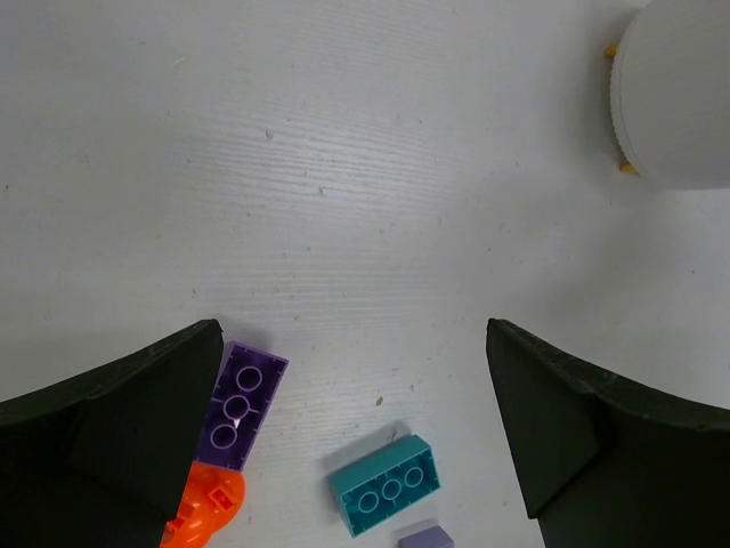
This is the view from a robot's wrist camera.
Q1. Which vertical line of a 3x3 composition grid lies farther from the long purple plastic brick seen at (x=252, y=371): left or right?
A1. Right

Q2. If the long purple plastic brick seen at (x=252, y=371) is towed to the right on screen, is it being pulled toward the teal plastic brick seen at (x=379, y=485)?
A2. Yes

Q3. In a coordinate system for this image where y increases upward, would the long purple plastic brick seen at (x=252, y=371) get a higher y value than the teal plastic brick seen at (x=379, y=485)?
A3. Yes

